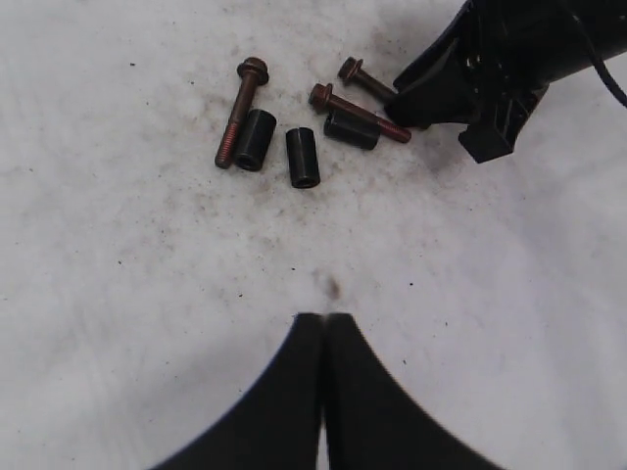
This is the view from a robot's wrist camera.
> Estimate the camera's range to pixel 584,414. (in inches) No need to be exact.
12
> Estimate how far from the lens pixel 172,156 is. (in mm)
275
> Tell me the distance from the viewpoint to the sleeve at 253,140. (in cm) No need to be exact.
28
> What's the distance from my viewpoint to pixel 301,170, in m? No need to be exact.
0.28
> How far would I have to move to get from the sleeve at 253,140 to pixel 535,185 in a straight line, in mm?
216
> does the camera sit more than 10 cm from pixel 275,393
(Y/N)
N
